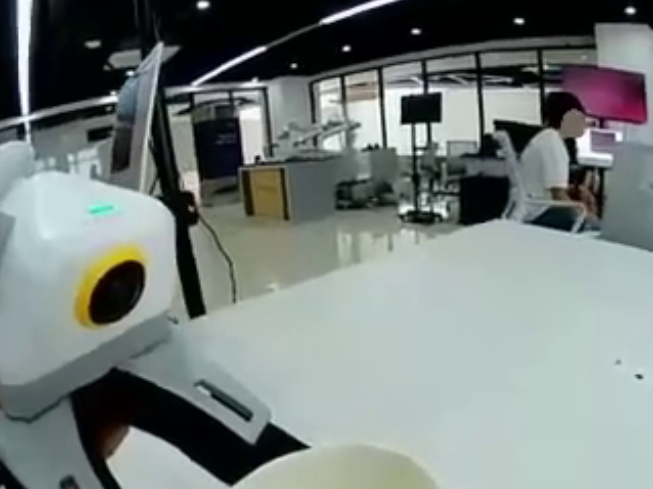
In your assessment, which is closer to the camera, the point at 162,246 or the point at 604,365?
the point at 162,246

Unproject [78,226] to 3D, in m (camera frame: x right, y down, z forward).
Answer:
(-0.066, -0.007, 0.103)

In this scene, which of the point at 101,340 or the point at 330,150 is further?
the point at 330,150

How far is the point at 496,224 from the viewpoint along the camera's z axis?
1055 mm

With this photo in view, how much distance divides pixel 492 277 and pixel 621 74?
8.307ft

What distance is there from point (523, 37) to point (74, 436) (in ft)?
19.189

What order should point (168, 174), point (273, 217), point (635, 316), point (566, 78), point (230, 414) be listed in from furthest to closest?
point (273, 217) → point (566, 78) → point (168, 174) → point (635, 316) → point (230, 414)

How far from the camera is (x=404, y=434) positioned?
30.0 centimetres

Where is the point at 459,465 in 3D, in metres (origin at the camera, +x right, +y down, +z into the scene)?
(0.094, 0.150, 0.261)

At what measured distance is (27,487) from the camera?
9.1 centimetres

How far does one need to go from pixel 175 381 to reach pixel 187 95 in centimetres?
599.9

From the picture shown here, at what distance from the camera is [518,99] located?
4.794 metres

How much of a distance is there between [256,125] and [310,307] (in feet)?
17.448

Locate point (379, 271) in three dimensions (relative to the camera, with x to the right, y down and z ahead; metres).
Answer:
(0.088, 0.043, 0.708)

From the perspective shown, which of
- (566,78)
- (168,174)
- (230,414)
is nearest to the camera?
(230,414)

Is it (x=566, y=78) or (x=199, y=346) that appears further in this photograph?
(x=566, y=78)

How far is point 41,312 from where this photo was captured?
3.87 inches

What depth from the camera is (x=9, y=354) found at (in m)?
0.095

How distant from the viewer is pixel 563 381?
1.132 ft

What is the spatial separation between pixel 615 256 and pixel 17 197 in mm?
925

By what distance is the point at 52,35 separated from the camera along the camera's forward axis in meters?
3.518

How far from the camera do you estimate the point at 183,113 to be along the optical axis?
544.7cm

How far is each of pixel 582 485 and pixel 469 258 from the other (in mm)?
553
